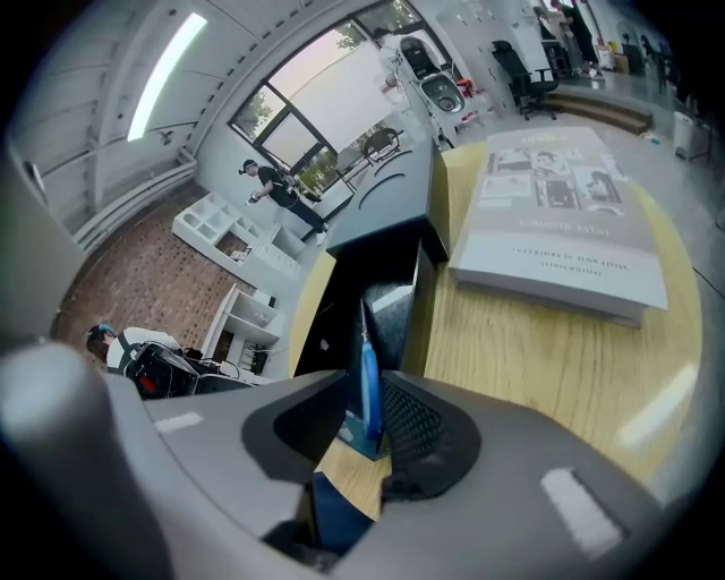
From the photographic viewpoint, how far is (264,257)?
2.12 m

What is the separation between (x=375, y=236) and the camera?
0.538ft

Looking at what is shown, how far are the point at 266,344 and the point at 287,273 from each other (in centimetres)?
103.0

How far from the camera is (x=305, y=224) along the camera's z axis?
2944 mm

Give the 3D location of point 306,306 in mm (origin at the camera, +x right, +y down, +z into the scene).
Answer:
(-115, 41, 322)

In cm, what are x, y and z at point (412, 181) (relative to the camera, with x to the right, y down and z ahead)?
(5.4, -11.9, 17.3)

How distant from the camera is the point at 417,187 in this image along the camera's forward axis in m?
0.16

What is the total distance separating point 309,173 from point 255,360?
2.99 metres

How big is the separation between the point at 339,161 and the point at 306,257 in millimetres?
1566

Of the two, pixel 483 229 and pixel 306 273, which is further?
pixel 306 273

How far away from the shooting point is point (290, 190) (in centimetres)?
201.6

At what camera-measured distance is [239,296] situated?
5.496 feet

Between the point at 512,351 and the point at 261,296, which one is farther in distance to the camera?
the point at 261,296

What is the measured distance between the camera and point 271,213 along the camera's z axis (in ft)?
8.71

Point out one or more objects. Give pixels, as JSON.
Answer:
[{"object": "book", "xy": [561, 216]}, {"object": "container", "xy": [360, 264]}, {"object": "scissors", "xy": [365, 357]}]

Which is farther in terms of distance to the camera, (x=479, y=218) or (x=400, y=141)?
(x=400, y=141)

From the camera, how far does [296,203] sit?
2.18 meters

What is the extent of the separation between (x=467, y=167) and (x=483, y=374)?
292 millimetres
